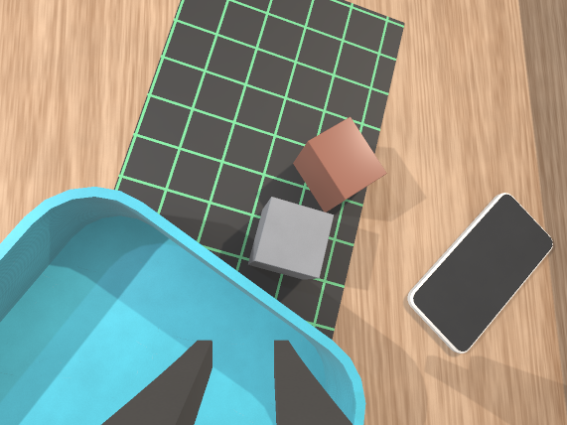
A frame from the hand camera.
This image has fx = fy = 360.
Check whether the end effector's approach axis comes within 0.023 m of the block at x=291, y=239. no
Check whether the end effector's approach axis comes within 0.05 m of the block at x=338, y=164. no
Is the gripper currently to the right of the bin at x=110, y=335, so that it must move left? yes
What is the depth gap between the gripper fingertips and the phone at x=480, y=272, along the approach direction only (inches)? 7.7 in more.
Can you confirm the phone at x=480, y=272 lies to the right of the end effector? yes
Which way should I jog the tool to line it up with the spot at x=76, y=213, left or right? Pretty sure it's left.
